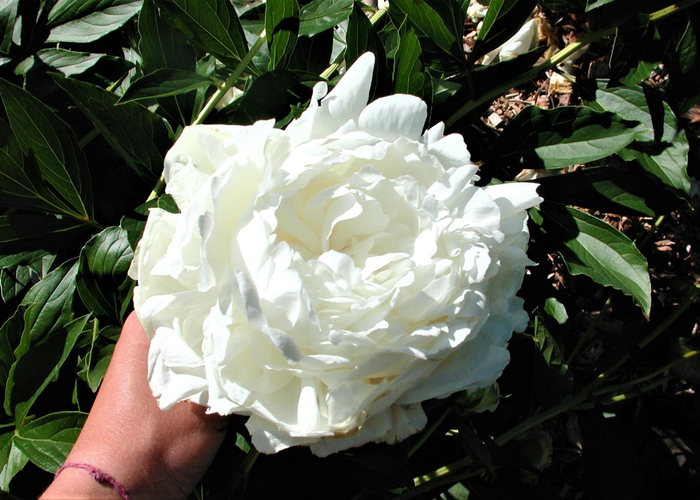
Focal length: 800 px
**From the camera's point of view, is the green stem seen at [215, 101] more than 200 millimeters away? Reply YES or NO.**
YES

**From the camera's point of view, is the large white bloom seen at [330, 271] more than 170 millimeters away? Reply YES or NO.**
YES

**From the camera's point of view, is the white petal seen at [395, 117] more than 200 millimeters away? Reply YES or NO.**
YES

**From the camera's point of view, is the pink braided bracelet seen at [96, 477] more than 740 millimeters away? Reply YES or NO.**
NO

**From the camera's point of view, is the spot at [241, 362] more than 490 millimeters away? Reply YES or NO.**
NO

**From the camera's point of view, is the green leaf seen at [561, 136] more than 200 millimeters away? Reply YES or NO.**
YES

